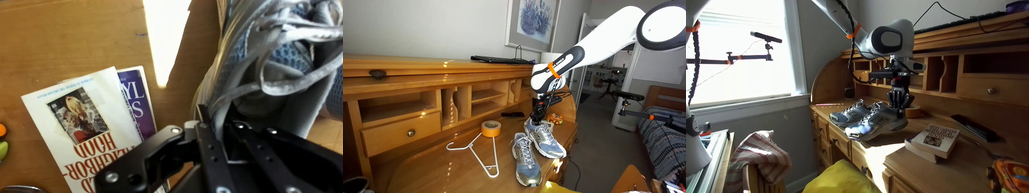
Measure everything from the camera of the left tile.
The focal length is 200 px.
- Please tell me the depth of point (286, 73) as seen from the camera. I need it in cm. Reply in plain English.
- Seen from the camera, point (286, 73) lies at a depth of 12.8 cm.
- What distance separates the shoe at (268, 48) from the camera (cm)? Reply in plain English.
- From the viewpoint of this photo, the shoe at (268, 48) is 12.7 cm away.
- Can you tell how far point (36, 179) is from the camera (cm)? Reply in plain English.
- The distance from the camera to point (36, 179) is 30.4 cm.
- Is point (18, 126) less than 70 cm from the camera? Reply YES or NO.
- YES
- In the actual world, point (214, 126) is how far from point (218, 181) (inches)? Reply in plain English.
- The distance separating point (214, 126) and point (218, 181) is roughly 2.6 in.
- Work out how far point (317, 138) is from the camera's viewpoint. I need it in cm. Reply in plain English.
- The camera sees point (317, 138) at a depth of 26.4 cm.
